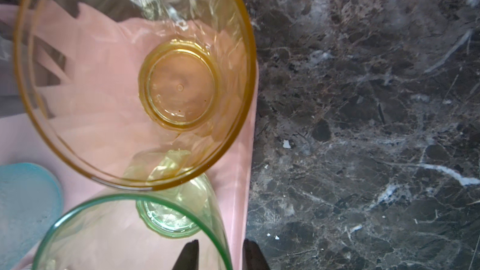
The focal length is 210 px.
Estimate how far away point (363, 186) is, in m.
0.176
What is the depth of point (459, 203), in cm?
17.8
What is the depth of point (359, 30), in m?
0.158
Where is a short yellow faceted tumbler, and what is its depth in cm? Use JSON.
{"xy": [143, 117], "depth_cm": 16.2}
